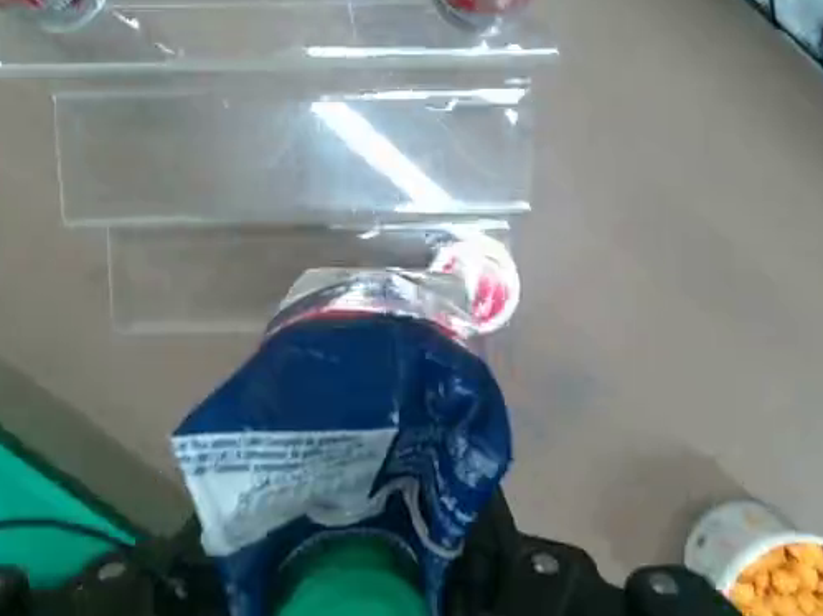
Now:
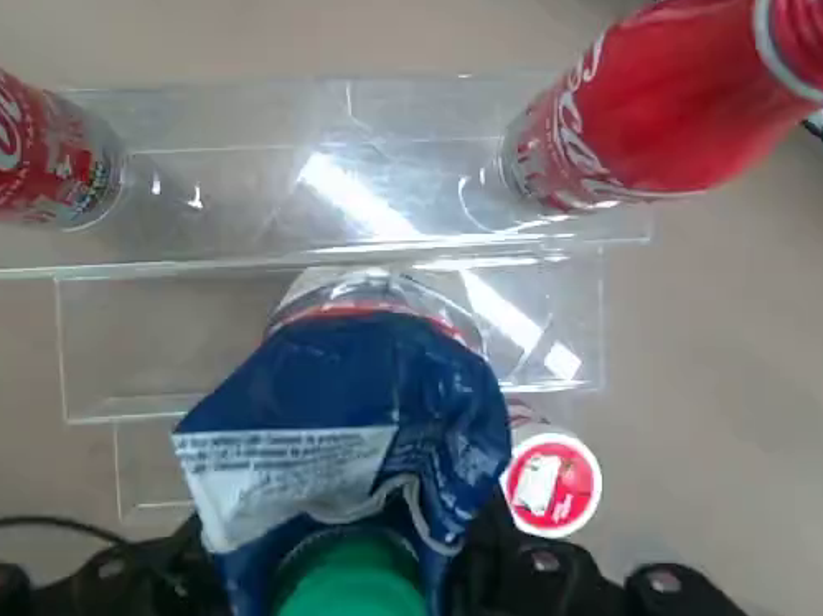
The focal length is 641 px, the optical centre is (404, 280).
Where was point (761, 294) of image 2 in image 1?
[695, 157]
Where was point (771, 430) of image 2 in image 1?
[697, 284]
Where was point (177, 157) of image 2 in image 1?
out of view
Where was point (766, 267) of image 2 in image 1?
[701, 133]
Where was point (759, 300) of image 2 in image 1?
[693, 163]
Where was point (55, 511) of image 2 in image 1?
[58, 325]
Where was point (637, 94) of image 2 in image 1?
out of view
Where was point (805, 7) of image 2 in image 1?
out of view
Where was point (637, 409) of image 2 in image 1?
[575, 258]
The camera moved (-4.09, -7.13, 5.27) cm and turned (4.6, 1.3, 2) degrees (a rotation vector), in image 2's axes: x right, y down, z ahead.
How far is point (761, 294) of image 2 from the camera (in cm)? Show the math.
In image 1: (695, 157)
Lens distortion: small
Corrected for the turn = (695, 157) rotated by (-4.6, -1.3, -2) degrees = (671, 201)
Parallax in y = 201 − 294 = -93 px
Pixels from centre = 201 − 280 = -79 px
Depth = (focal length × move down − pixels from centre × move ahead) / parallax = (641 × (-7.13) − (-79) × 5.27) / (-93) = (-4570.33 − (-416.33)) / (-93) = -4154 / (-93) = 44.7 cm
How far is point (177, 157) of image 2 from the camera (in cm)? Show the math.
In image 1: out of view, so can't triangulate
Depth by eye ≈ 26.7 cm
